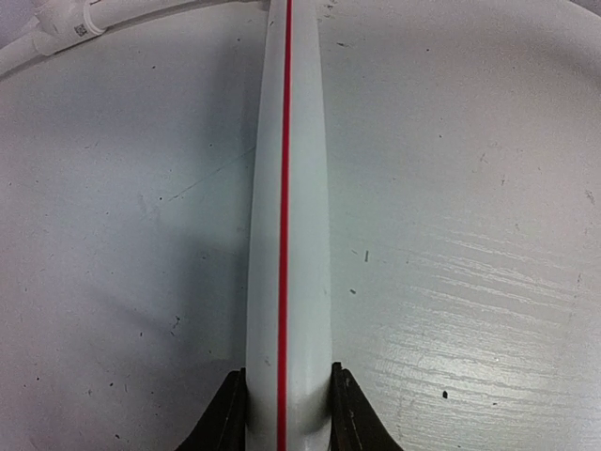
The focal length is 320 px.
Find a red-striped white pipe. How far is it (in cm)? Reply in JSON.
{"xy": [288, 334], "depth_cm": 8.7}
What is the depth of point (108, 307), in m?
0.113
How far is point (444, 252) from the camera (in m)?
0.105
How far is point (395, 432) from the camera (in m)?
0.085
